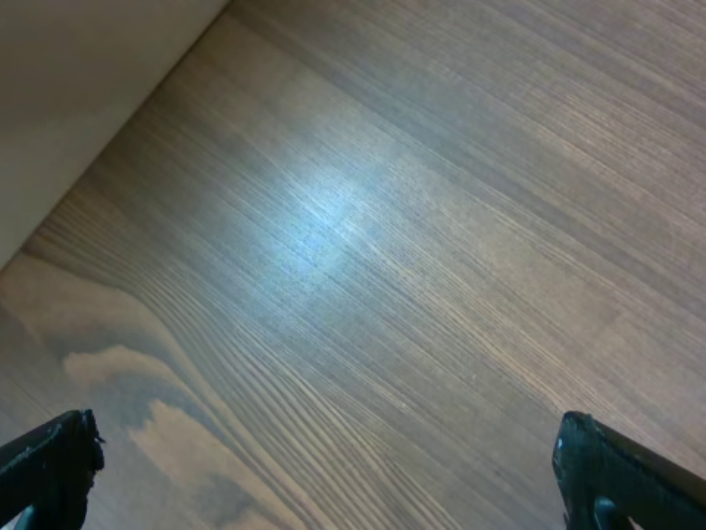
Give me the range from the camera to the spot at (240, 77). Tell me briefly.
The camera sees the spot at (240, 77) at a depth of 0.477 meters.
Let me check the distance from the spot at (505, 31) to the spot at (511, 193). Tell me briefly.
distance from the spot at (505, 31) to the spot at (511, 193) is roughly 0.158 meters
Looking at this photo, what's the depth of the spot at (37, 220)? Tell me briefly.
The camera is separated from the spot at (37, 220) by 0.470 meters.
